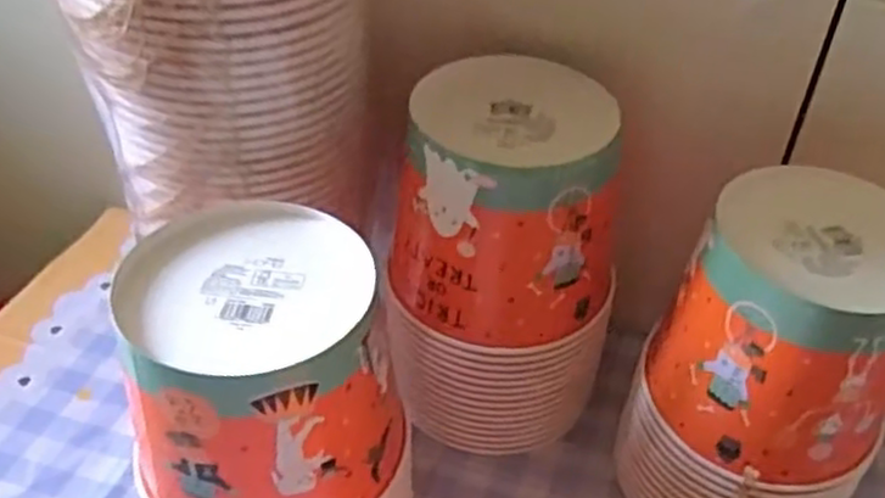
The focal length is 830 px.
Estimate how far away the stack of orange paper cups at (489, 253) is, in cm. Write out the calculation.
Edges: (512, 53), (492, 454)
Real size ≈ 28.3 cm
Size in the image = √((512 − 492)² + (454 − 53)²) = 401 px
Depth = focal length × real size ÷ size in the image = 830 × 28.3 ÷ 401 = 58.6 cm
